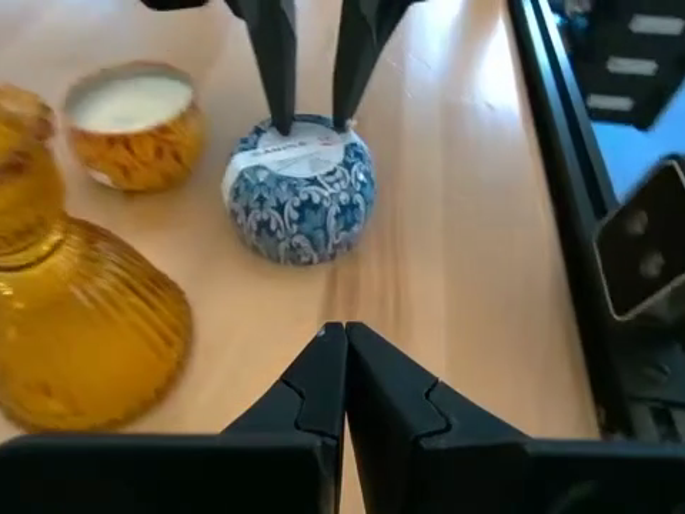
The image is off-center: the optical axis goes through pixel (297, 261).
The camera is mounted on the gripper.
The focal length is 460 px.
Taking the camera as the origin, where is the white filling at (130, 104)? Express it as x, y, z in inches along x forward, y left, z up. 8.1, 2.9, 2.8
